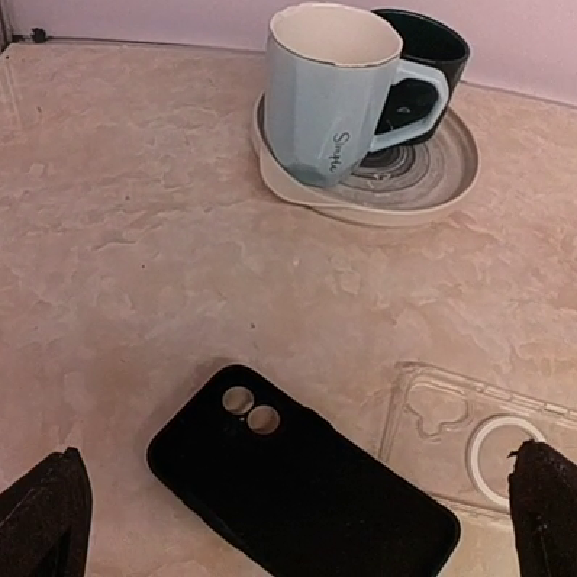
If this photo were printed on thin paper and held up to a light, would the pale blue mug at (321, 73) look to the left or right of the black mug at (432, 44) when seen from the back?
Right
Does dragging the black mug at (432, 44) rightward take it away from the middle of the image?
Yes
